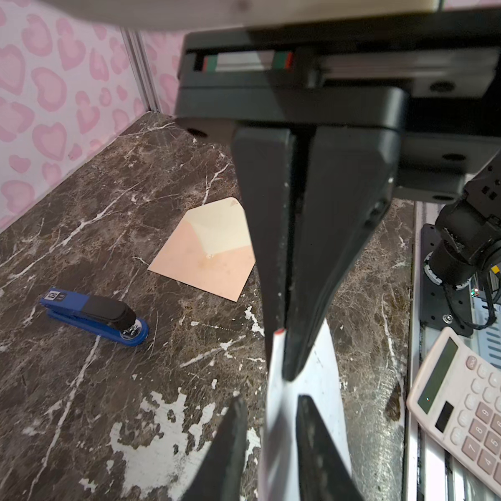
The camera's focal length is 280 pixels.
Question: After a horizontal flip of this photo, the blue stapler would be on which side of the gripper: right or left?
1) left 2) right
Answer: 2)

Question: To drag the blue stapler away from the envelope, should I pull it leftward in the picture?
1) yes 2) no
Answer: 1)

